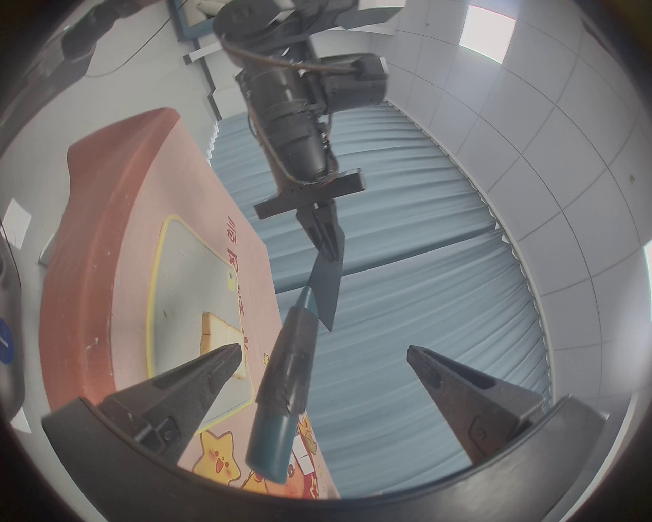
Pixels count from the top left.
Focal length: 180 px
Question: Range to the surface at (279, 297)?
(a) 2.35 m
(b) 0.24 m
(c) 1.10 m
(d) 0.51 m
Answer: c

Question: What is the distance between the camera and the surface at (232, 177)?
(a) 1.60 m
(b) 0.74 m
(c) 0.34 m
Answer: a

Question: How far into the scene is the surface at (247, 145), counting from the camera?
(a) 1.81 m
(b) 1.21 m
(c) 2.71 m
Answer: a

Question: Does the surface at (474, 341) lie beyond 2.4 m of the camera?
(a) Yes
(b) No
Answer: b

